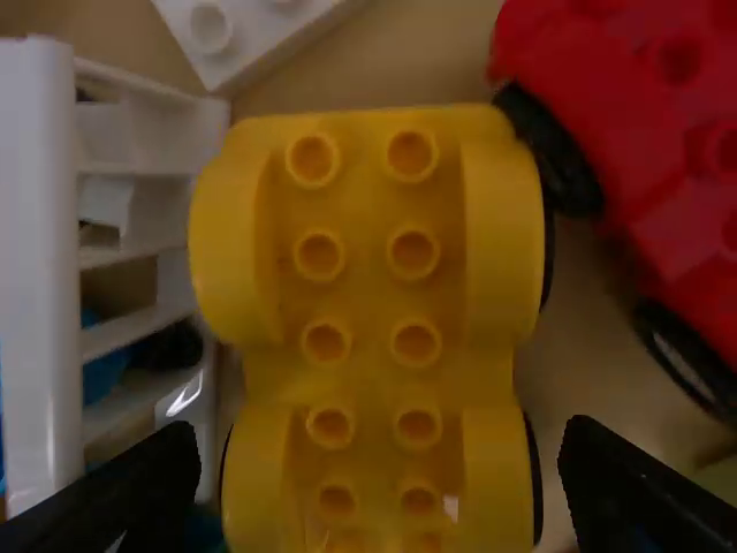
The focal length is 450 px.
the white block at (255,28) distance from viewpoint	9.2 centimeters
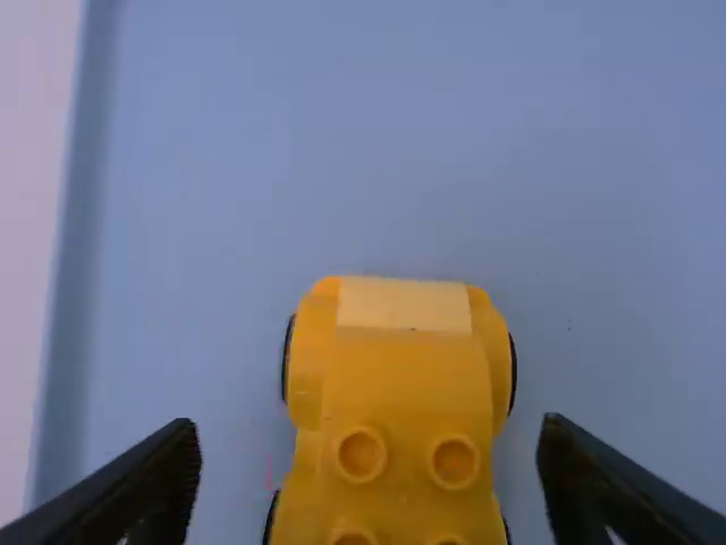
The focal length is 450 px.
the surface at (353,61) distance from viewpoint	16.2 centimeters
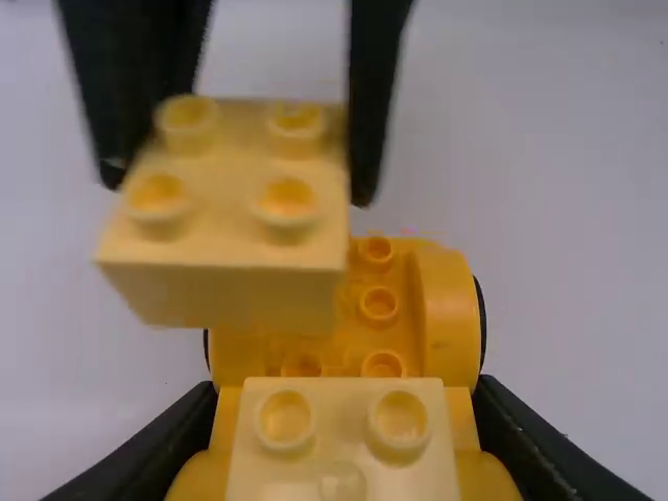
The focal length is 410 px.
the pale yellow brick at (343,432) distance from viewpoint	6.2 centimeters
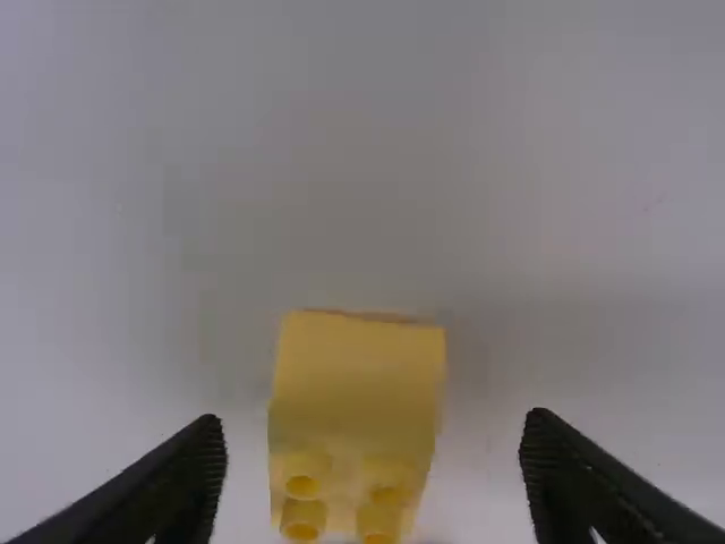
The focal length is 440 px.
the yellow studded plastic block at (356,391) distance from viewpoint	8.1 centimeters
